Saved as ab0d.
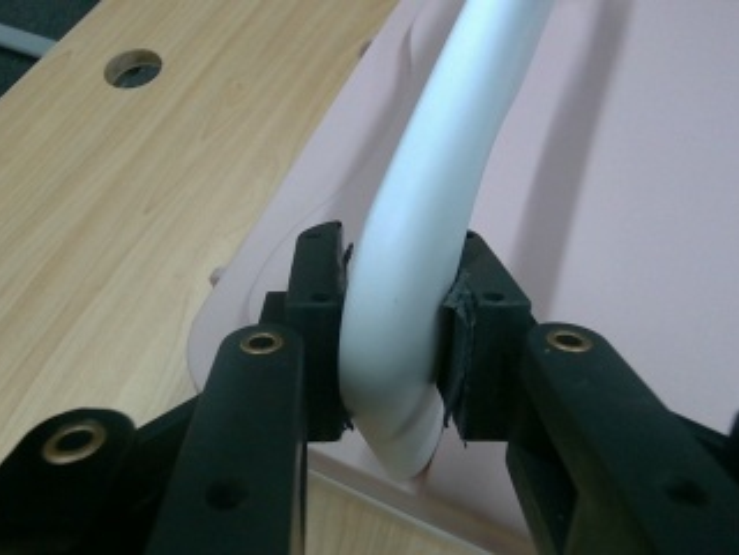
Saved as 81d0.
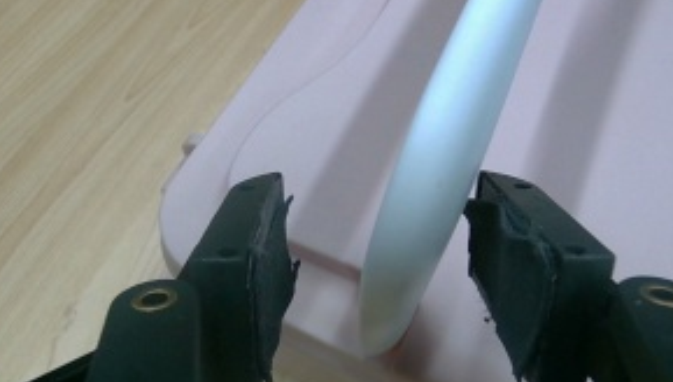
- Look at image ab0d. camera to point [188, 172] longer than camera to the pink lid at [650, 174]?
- yep
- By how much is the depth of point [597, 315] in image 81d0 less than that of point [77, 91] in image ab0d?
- 33.1 cm
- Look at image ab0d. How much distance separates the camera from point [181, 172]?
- about 36.9 cm
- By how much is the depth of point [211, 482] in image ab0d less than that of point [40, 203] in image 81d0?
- 26.4 cm
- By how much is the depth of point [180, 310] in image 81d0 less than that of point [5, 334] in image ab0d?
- 23.3 cm
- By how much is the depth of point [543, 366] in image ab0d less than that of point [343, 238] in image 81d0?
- 8.4 cm
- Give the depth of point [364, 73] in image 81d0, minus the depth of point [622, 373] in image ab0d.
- 12.0 cm
